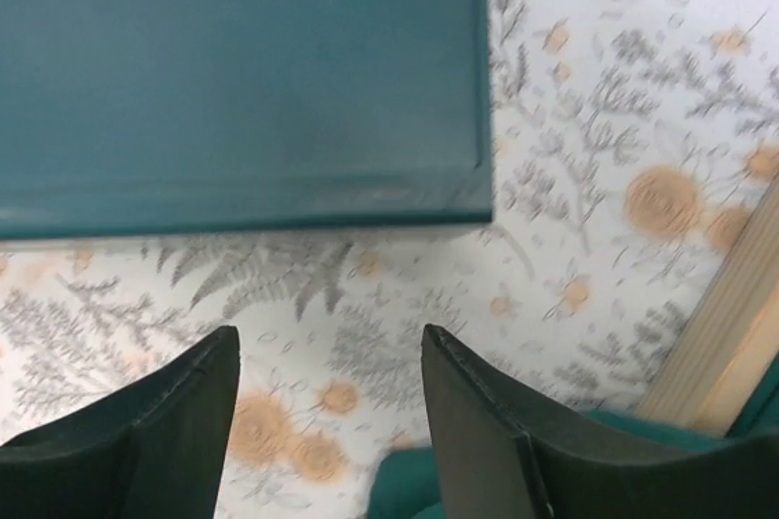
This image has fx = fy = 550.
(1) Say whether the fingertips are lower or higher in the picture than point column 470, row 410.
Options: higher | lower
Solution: higher
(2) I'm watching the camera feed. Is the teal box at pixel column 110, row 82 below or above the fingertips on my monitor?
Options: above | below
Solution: above
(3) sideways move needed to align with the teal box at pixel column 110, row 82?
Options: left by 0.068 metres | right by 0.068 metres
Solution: left by 0.068 metres
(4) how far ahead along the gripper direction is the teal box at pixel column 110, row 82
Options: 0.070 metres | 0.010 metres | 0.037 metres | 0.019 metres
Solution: 0.070 metres
